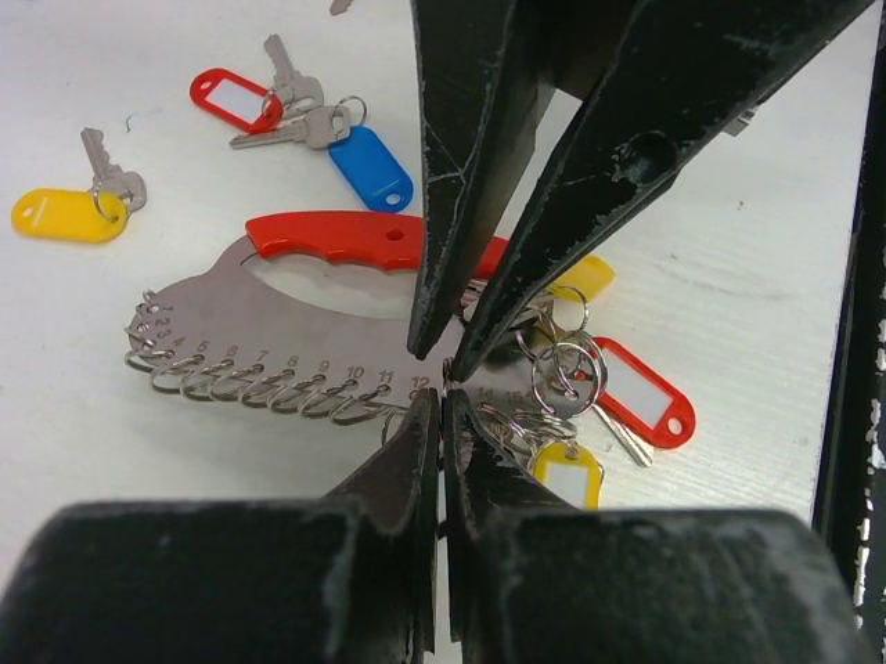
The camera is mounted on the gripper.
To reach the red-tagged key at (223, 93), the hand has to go left.
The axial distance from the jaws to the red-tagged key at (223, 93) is 15.8 centimetres.
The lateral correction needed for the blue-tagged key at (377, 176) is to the left.
